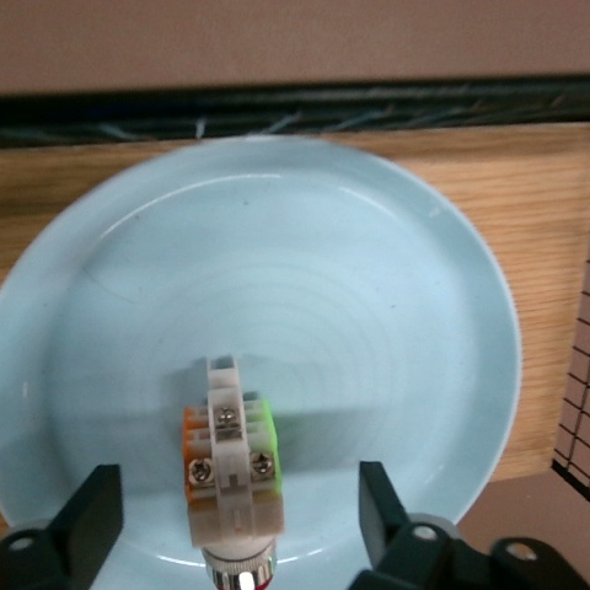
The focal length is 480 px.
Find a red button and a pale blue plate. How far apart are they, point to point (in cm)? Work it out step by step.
Red button: pixel (229, 457), depth ≈ 14.2 cm
Pale blue plate: pixel (243, 272), depth ≈ 16.5 cm
Difference across the image ≈ 5.7 cm
Depth difference = 16.5 - 14.2 = 2.3 cm
Total distance = √(difference across the image² + depth difference²) = √(5.7² + 2.3²) = 6.1 cm
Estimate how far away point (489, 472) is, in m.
0.19
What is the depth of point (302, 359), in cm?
17.9
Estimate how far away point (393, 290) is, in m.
0.18
